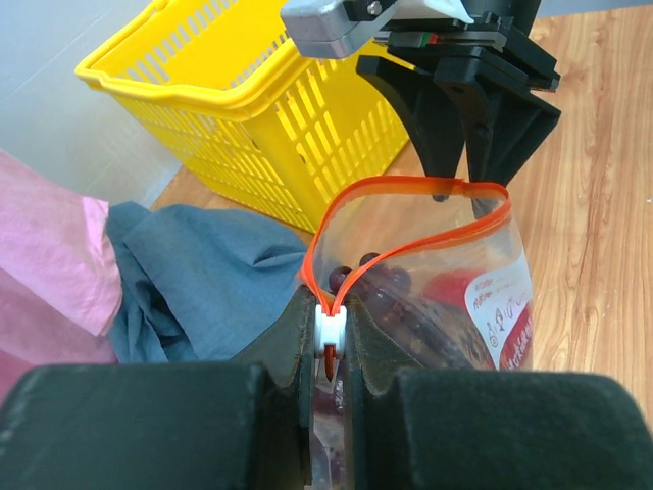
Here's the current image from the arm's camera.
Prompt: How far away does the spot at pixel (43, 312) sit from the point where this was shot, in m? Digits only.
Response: 0.34

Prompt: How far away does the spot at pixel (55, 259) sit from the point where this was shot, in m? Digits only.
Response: 0.27

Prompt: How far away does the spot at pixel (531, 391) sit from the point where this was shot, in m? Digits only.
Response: 0.03

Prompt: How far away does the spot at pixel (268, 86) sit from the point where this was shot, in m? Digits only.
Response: 0.30

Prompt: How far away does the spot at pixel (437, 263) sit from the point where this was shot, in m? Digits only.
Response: 0.17

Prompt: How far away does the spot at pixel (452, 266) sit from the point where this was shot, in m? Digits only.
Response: 0.18

